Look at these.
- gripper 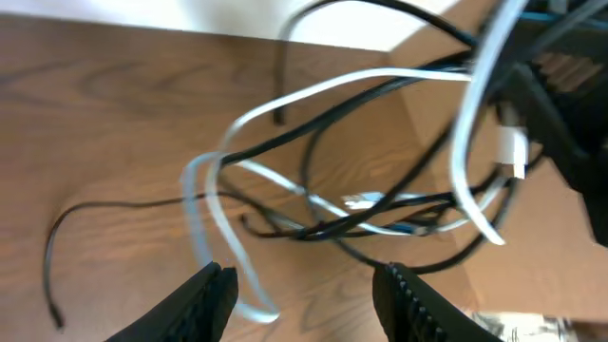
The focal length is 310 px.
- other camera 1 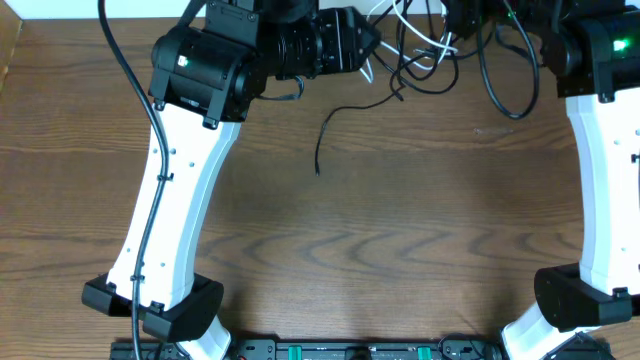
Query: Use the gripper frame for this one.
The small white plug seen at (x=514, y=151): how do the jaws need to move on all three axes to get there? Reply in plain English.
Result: You'd move 92 mm to the right, 21 mm up and 54 mm forward.
